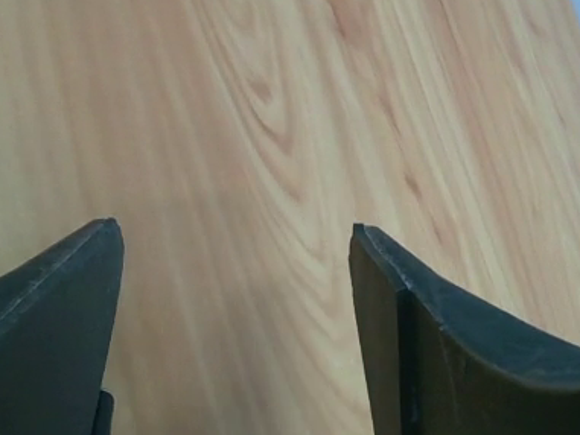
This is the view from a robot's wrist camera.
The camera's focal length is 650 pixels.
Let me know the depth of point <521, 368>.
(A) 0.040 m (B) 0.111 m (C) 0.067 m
(C) 0.067 m
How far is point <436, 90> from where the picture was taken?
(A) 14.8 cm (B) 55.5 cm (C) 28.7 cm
(C) 28.7 cm
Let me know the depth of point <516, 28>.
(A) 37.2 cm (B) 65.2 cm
(A) 37.2 cm
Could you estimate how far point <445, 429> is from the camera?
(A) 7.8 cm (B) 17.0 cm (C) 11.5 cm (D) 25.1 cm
(A) 7.8 cm
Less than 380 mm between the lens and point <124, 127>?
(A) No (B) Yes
(B) Yes
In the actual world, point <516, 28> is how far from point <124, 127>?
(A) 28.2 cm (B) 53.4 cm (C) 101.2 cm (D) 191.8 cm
(A) 28.2 cm
